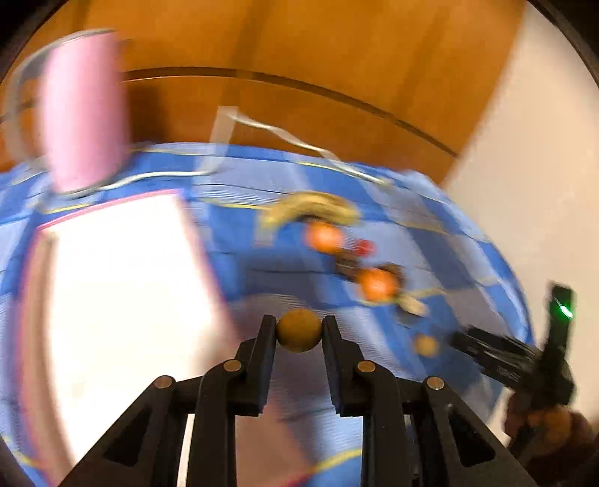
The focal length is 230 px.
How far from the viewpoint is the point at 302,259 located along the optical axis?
0.270 metres

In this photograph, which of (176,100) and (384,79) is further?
(384,79)

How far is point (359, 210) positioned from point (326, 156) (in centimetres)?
18.6

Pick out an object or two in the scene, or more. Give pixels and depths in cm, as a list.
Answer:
- small yellow fruit (299, 331): 10.5 cm

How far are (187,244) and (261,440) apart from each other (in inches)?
6.83

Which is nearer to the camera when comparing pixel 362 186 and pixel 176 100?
pixel 176 100

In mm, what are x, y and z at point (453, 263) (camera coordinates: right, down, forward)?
(319, 5, 394)

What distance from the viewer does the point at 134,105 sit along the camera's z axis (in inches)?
11.23

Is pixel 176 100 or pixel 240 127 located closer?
pixel 176 100

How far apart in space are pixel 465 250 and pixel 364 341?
43.1cm

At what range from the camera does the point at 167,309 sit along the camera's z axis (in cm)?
17.1

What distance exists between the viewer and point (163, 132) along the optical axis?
35.7 cm

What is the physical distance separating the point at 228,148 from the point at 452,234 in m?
0.556

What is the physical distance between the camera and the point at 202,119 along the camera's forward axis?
37.1cm

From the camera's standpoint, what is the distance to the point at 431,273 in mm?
339

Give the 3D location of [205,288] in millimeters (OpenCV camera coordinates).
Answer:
(-72, 21, 169)

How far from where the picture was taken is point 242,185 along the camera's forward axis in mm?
328

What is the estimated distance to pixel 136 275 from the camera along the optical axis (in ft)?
0.589
